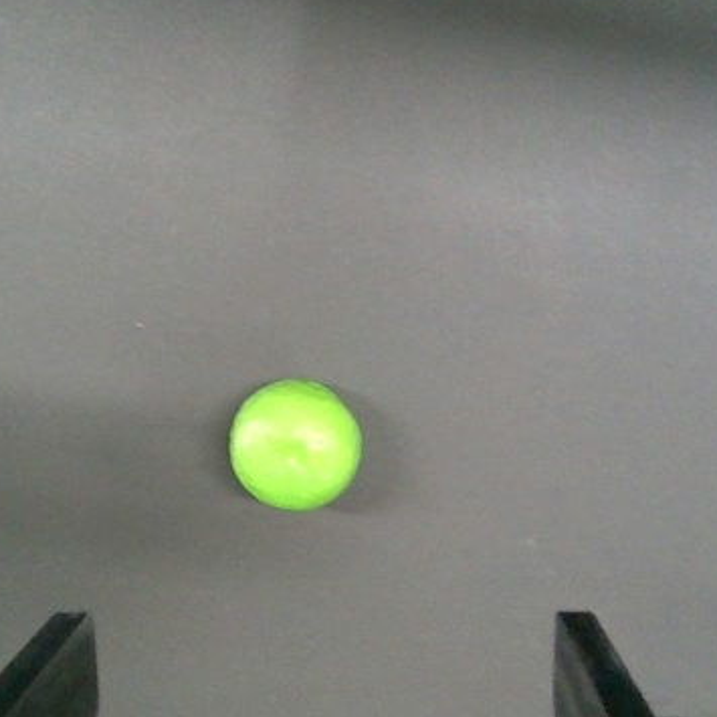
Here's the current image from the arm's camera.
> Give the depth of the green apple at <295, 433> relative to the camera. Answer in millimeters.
432mm
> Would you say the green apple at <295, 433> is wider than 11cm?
no
